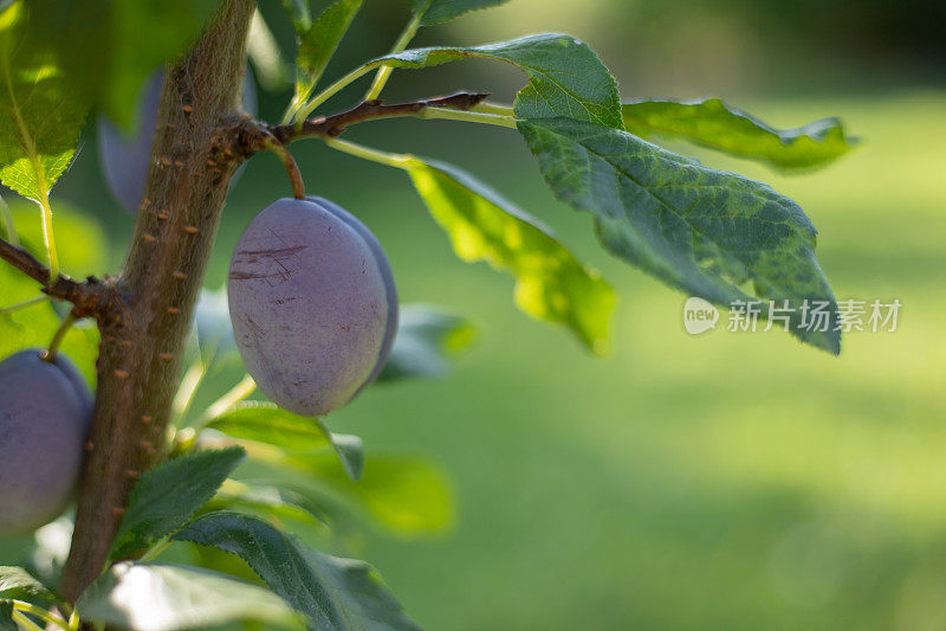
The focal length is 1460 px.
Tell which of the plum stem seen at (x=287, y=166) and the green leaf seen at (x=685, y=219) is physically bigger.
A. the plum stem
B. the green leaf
B.

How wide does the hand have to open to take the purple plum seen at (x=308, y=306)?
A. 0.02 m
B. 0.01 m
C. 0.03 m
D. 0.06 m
C.

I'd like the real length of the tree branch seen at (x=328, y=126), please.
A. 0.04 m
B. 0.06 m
B.

